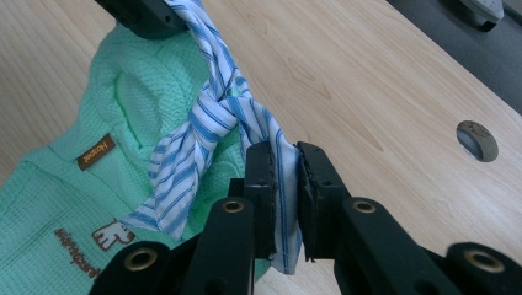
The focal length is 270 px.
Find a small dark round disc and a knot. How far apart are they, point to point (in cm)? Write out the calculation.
Small dark round disc: pixel (477, 140), depth ≈ 27.9 cm
Knot: pixel (216, 102), depth ≈ 9.7 cm
Gap in the image plane ≈ 24.5 cm
Depth gap = 27.9 - 9.7 = 18.2 cm
Distance = √(gap in the image plane² + depth gap²) = √(24.5² + 18.2²) = 30.5 cm
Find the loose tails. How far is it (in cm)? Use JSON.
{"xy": [179, 178], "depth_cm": 9.9}
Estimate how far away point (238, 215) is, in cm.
6.5
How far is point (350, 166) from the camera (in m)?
0.237
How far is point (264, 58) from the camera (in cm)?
27.0
